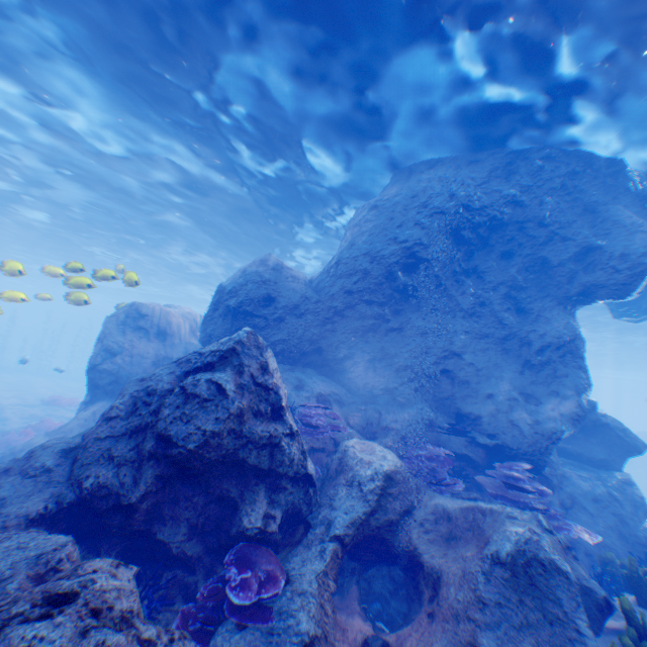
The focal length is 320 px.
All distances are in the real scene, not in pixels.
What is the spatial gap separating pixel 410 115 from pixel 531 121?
11.3 feet

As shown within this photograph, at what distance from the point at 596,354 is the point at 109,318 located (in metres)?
49.3

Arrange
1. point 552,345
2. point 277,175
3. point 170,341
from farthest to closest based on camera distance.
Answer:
1. point 277,175
2. point 170,341
3. point 552,345

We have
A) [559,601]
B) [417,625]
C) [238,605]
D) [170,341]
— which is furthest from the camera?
[170,341]

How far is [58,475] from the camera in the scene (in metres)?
4.59

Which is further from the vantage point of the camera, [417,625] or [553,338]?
[553,338]

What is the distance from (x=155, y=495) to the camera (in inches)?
174

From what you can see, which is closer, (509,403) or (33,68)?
(509,403)

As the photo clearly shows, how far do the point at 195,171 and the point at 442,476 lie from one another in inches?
594

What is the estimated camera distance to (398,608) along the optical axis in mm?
6023

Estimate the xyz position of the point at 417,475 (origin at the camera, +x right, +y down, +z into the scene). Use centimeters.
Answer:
(217, 353, 750)

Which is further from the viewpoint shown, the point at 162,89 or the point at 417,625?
the point at 162,89

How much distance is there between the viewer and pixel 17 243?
30.3 m

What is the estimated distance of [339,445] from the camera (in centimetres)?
707

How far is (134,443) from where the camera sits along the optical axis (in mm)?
4586

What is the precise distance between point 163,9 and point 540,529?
1350 cm

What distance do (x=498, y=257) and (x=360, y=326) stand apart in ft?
16.9

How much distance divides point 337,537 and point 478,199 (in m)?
9.98

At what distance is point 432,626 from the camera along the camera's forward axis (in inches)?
175

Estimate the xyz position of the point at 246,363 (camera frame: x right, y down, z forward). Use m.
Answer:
(-1.32, 0.68, 5.52)

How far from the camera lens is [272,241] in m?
20.8

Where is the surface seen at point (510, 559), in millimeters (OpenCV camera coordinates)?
(2595, 3284, 4500)

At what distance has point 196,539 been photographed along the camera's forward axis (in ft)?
15.5
